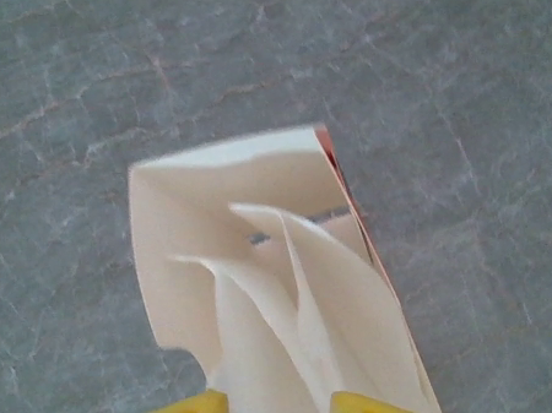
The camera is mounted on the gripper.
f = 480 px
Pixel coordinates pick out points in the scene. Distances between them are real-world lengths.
If I drew a straight line from point x=421, y=85 to point x=369, y=166, how long would it be? Tell me briefly. ~5.5 cm
How far does the camera sit from point x=138, y=39? Tell me briefly. 29.2 cm from the camera.
Find the real distance, not the image one, between point x=138, y=39 and point x=535, y=308. Tell me briefly. It's about 26.4 cm.
Tell me how far into the scene point x=535, y=308 sits, measured from the camera. Tell me briefly. Looks like 22.8 cm.
how far away is point x=7, y=31 from the camera in this shot
Tell me briefly. Point x=7, y=31 sits about 30.2 cm away.
Is the distance from the camera to point x=369, y=166 smaller than the distance from the camera to point x=361, y=353? no
How far away does point x=421, y=85 sit from the point where this was shot? Tell me briefly. About 26.6 cm.
How far back from the lens is point x=75, y=191? Tell me briefly. Its depth is about 26.8 cm.
